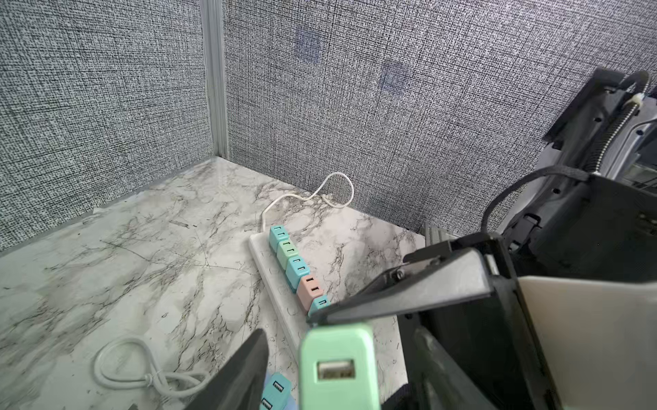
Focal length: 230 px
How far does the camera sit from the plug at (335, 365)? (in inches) 3 inches
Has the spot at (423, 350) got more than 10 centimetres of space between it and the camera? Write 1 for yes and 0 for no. 0
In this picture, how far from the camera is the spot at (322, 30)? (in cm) 56 centimetres
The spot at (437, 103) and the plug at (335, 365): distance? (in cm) 62 centimetres
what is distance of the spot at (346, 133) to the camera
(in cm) 65 centimetres
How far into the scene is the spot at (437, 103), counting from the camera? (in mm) 564 millimetres
